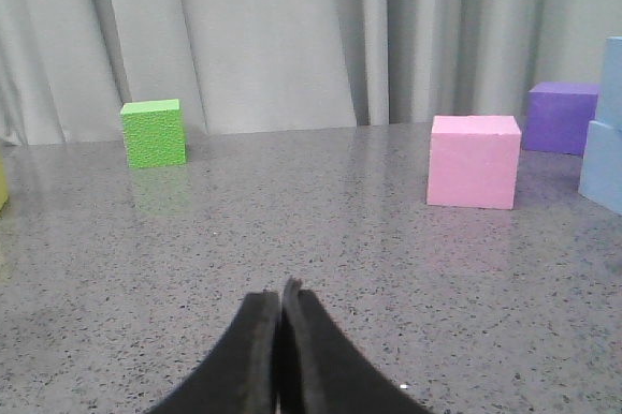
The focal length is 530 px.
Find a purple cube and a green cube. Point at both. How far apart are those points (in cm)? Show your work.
Purple cube: pixel (561, 114), depth ≈ 51.7 cm
Green cube: pixel (153, 122), depth ≈ 54.7 cm
Gap in the image plane ≈ 40.6 cm
Depth gap = 54.7 - 51.7 = 3.0 cm
Total distance = sqrt(gap in the image plane^2 + depth gap^2) = sqrt(40.6^2 + 3.0^2) = 40.7 cm
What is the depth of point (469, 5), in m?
0.679
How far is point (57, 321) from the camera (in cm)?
29.6
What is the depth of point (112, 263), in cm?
36.0
